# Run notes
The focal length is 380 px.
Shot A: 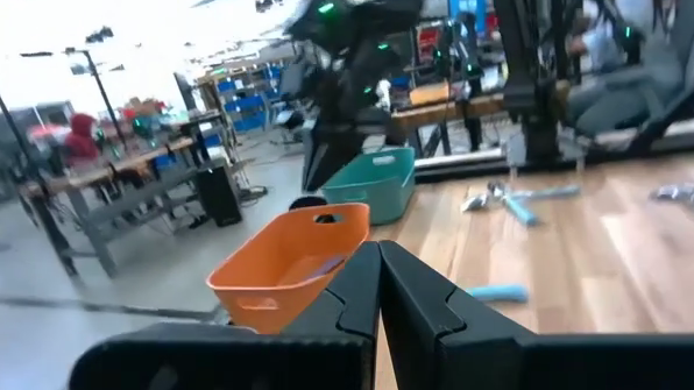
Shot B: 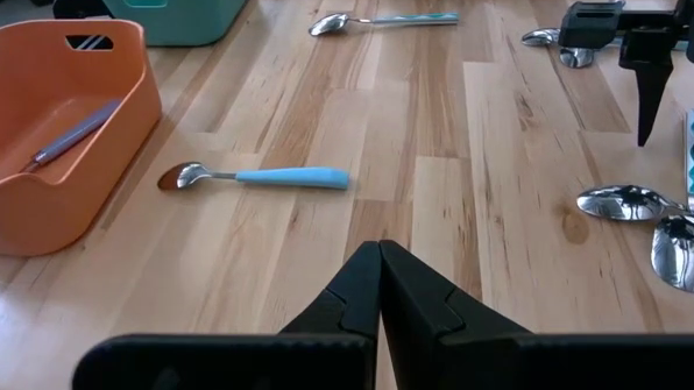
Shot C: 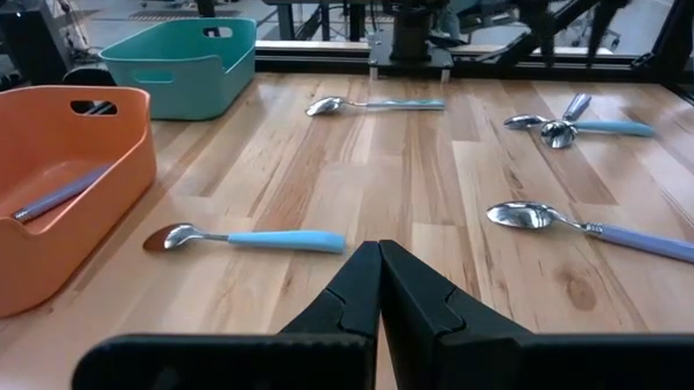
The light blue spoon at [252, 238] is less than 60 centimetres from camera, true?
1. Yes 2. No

1.

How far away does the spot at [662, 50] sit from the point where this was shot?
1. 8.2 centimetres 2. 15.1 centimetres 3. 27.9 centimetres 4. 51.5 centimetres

4.

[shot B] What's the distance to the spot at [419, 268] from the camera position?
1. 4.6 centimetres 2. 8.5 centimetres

2.

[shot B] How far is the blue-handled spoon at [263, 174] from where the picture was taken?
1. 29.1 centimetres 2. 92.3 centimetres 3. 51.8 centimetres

1.

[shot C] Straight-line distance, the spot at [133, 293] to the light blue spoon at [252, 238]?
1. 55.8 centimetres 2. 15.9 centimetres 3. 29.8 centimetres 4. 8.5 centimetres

4.

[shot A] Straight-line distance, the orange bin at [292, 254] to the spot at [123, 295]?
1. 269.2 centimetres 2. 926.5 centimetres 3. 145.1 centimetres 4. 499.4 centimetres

1.

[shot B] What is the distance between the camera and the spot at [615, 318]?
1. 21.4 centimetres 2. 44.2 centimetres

1.

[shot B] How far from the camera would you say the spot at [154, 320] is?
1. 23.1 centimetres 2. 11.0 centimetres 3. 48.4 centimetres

1.

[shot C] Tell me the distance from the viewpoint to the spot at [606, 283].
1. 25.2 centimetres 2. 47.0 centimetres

1.

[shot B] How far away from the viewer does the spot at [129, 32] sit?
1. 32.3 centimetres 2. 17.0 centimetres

1.

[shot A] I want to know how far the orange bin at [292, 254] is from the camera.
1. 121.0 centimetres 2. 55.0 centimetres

2.

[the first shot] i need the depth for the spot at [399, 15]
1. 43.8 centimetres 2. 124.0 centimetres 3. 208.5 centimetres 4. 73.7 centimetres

1.

